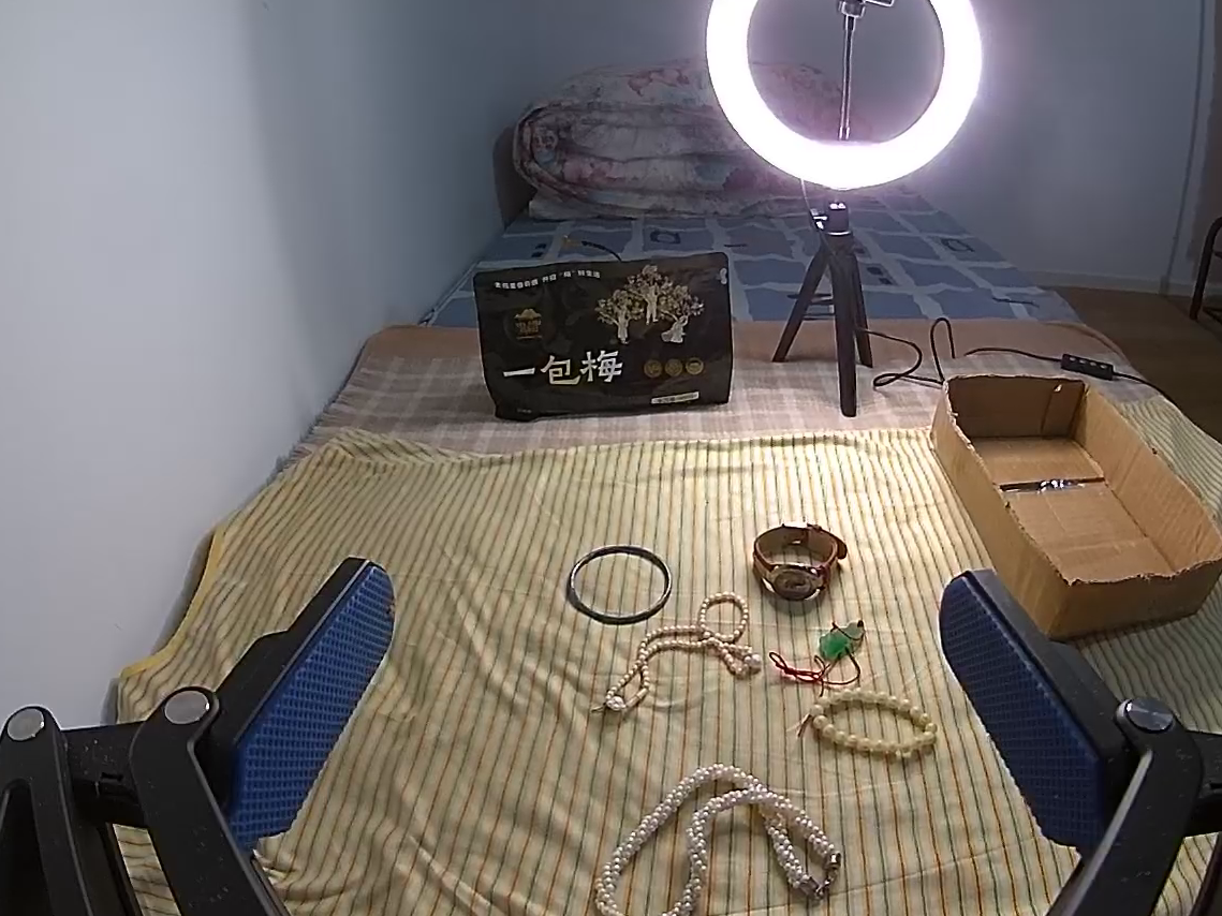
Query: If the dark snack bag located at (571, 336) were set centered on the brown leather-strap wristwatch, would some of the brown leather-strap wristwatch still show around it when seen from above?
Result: no
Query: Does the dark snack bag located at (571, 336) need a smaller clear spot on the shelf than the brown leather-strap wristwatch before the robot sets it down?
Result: no
